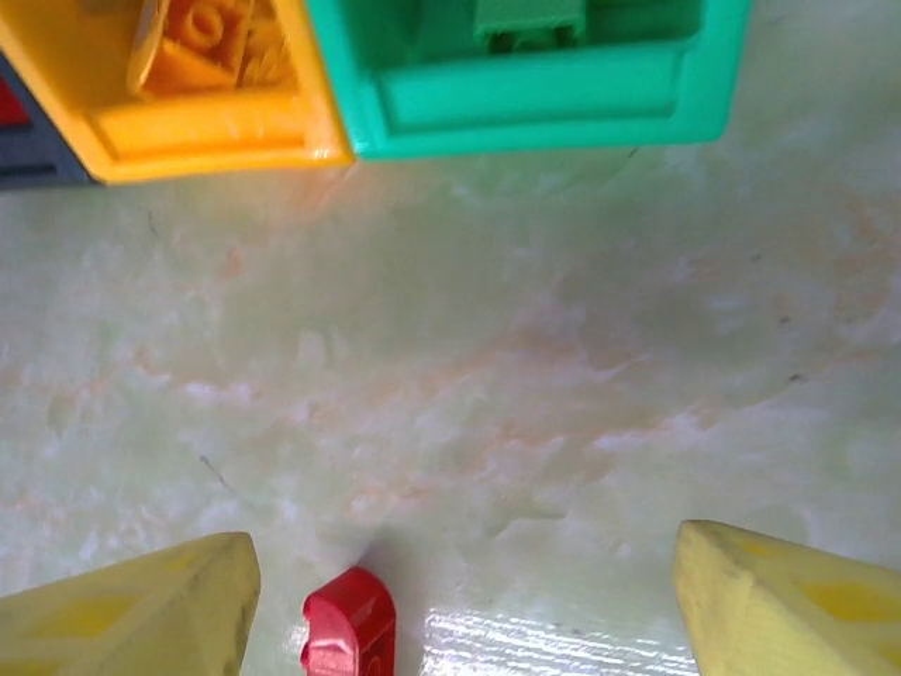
In the photo, does the orange bin @ (158, 88) lie right or left of the red lego @ (352, 616)? Answer: left
Which way in the image, up or down, should the robot move the red lego @ (352, 616) to put it at the orange bin @ (158, 88)? Answer: up
